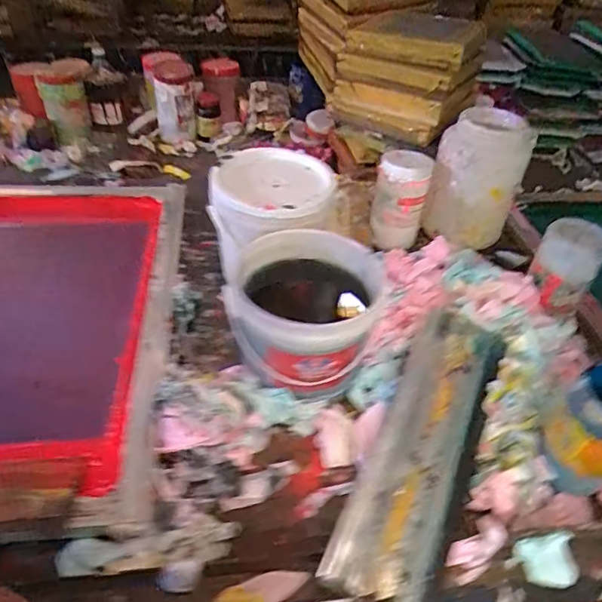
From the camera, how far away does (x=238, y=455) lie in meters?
0.636

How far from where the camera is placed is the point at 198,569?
1.755 ft

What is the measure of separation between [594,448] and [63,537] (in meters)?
0.602

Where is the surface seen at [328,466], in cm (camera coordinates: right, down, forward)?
(3.6, 21.3, 65.9)

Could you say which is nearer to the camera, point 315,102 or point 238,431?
point 238,431

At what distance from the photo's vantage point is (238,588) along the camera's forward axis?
0.549m

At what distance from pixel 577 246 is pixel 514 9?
138.0 cm

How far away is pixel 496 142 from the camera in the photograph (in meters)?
0.890

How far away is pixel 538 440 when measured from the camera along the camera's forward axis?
0.661m

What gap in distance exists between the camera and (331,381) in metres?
0.681

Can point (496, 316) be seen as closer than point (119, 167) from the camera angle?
Yes

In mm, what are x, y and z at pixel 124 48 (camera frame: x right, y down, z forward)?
(-615, -877, 1777)

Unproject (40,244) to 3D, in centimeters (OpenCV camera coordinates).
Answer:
(-50.5, -11.0, 99.1)

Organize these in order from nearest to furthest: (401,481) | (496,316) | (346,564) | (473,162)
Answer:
(346,564) < (401,481) < (496,316) < (473,162)

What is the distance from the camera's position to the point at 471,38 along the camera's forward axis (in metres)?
0.908

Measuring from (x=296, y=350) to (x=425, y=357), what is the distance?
0.188 m

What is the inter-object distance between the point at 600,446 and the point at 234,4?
6.349 feet

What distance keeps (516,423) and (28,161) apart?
1075 millimetres

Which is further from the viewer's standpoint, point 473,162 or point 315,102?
point 315,102

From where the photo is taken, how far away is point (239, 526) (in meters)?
0.599

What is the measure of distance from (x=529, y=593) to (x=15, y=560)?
0.643 m

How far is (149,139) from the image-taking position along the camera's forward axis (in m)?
1.251

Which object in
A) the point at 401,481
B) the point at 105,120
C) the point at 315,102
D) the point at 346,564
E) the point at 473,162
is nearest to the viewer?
the point at 346,564
